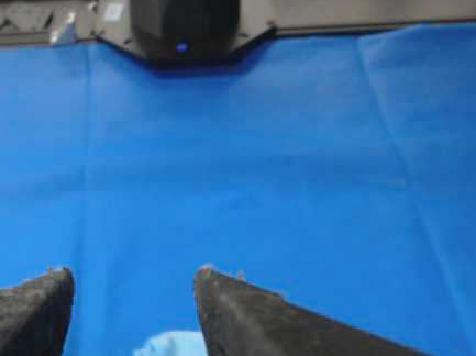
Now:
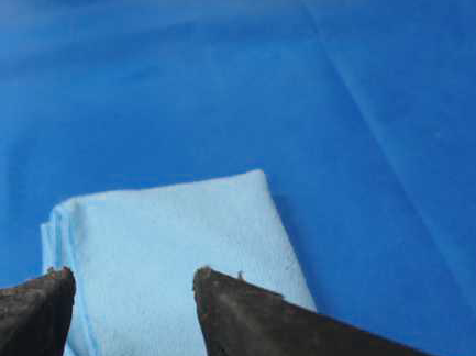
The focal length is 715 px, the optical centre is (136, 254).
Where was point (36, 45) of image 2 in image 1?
[144, 157]
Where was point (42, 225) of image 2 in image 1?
[136, 352]
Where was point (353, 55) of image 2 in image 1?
[443, 215]
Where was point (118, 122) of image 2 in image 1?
[213, 251]
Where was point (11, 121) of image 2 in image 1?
[115, 234]
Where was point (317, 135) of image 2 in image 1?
[400, 296]
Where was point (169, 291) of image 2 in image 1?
out of view
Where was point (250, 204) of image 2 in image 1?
out of view
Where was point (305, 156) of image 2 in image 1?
[387, 317]
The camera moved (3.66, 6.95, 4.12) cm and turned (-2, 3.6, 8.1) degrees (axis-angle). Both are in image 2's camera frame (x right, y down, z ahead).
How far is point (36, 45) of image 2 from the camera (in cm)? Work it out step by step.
Same point in image 1: (144, 157)
Lens distortion: small
Without the rotation = (144, 157) rotated by (2, -3.6, -8.1) degrees = (83, 134)
Shift in y = 134 − 45 = 89 px
Pixels from centre = 134 − 254 = -120 px
Depth = (focal length × move down − pixels from centre × move ahead) / shift = (715 × 6.95 − (-120) × 4.12) / 89 = (4969.25 − (-494.4)) / 89 = 5463.65 / 89 = 61.4 cm
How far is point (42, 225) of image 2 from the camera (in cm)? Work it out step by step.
Same point in image 1: (136, 352)
Lens distortion: small
Without the rotation = (136, 352) rotated by (2, -3.6, -8.1) degrees = (103, 329)
Shift in y = 329 − 225 = 104 px
Pixels from centre = 329 − 254 = 75 px
Depth = (focal length × move down − pixels from centre × move ahead) / shift = (715 × 6.95 − 75 × 4.12) / 104 = (4969.25 − 309) / 104 = 4660.25 / 104 = 44.8 cm
